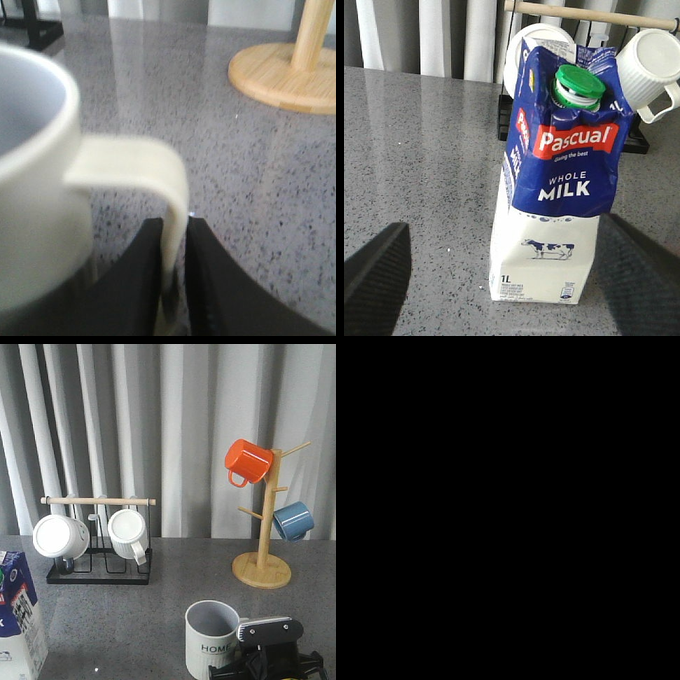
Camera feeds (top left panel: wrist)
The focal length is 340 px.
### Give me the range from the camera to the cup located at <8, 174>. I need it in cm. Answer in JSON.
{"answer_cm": 6.6}

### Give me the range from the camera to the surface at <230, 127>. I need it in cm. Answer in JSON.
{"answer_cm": 24.5}

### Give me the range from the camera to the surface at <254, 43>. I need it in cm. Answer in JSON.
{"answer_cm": 38.5}

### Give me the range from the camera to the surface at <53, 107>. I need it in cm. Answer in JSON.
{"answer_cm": 10.3}

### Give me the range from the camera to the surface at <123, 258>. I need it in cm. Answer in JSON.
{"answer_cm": 8.7}

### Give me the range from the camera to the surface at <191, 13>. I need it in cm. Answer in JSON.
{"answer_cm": 46.3}

